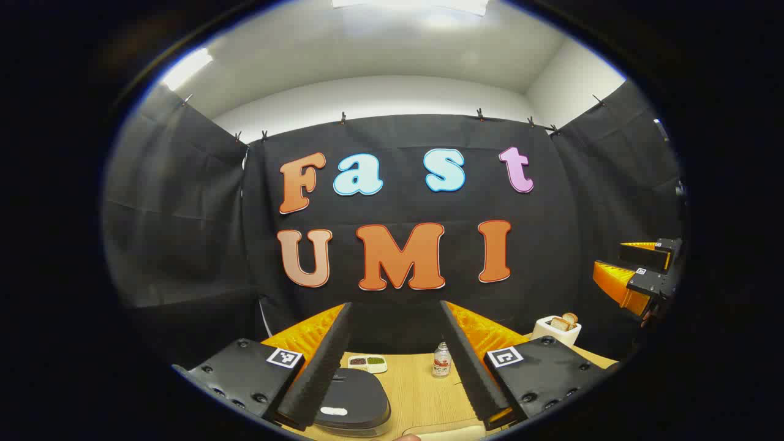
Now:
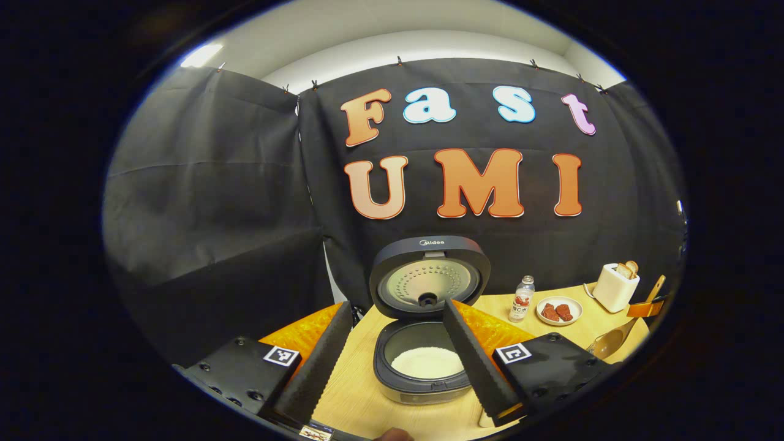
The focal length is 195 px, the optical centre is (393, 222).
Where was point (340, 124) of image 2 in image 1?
[277, 186]
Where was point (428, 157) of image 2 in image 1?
[350, 233]
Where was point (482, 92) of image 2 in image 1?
[413, 158]
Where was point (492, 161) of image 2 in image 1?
[412, 237]
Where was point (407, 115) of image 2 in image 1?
[336, 186]
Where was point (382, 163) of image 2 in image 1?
[309, 235]
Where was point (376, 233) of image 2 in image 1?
[306, 297]
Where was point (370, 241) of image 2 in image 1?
[302, 303]
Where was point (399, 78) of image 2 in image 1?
[338, 139]
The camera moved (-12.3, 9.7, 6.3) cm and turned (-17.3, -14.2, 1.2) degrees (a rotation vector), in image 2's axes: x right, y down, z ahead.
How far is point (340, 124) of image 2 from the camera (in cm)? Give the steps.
Match in image 1: (277, 186)
Lens distortion: too large to triangulate
Estimated depth ≈ 88.5 cm
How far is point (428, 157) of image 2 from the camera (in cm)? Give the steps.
Match in image 1: (350, 233)
Lens distortion: too large to triangulate
Estimated depth ≈ 77.1 cm
